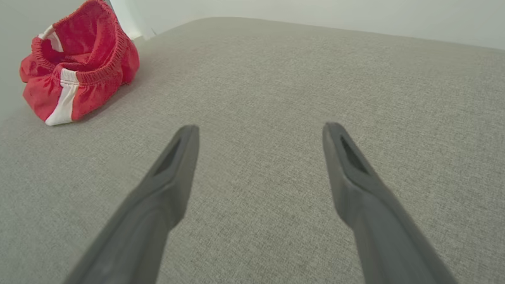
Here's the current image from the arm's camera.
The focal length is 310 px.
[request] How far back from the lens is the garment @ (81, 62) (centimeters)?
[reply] The garment @ (81, 62) sits about 37.2 centimeters away.
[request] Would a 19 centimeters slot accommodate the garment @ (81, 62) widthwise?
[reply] yep
